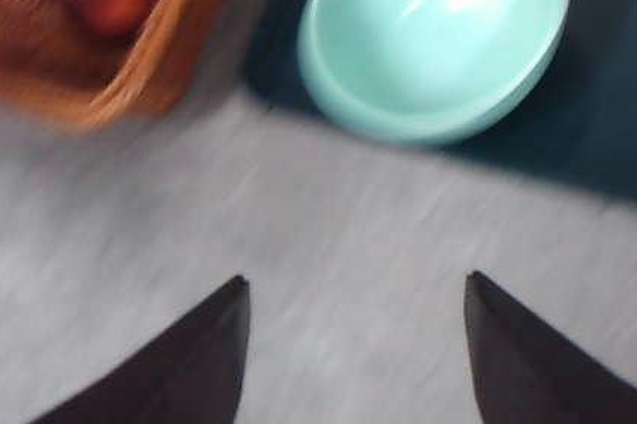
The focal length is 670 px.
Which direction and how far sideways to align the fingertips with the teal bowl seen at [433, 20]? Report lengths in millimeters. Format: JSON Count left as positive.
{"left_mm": -43}
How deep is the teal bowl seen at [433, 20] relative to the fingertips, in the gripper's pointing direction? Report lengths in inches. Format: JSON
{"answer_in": 10.2}
